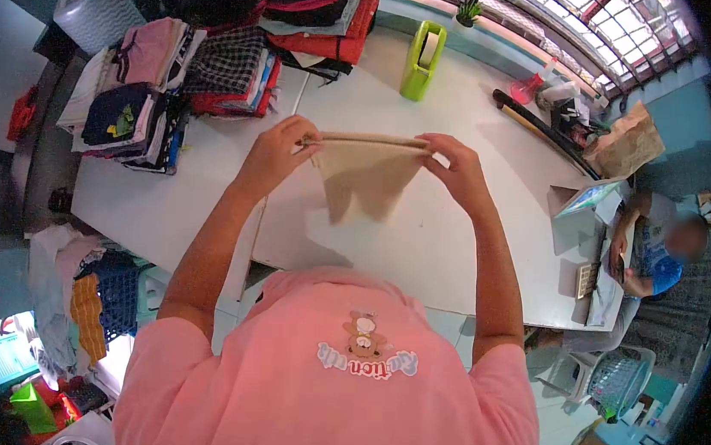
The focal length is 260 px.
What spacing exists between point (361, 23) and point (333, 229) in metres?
0.46

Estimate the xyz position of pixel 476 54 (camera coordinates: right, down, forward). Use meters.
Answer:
(0.347, -0.454, 0.562)

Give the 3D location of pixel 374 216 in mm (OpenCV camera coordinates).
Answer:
(38, -12, 539)

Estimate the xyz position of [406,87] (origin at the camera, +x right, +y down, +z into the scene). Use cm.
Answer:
(12.3, -31.0, 54.6)

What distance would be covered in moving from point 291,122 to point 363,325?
0.25 meters

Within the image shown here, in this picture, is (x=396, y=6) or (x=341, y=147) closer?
(x=341, y=147)

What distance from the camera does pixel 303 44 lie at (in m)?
0.44

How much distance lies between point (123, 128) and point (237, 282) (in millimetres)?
419

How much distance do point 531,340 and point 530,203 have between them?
0.80 metres

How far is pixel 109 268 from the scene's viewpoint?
56.0 cm

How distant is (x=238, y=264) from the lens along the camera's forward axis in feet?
1.81

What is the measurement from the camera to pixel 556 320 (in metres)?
0.58

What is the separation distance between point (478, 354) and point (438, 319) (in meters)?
0.50

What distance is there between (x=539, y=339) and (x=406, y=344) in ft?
3.74

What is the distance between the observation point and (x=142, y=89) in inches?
12.94

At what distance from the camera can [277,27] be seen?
0.40 m

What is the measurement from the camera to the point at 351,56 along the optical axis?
0.47 metres

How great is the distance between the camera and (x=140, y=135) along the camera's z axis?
1.194ft

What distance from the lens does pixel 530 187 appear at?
0.59 m
